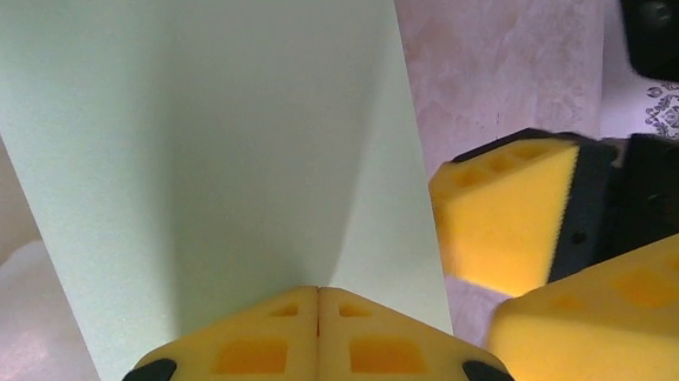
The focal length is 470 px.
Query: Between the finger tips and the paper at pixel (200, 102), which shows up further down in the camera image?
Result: the finger tips
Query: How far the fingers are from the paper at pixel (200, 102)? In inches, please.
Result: approximately 2 inches
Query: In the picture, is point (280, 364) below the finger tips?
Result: yes
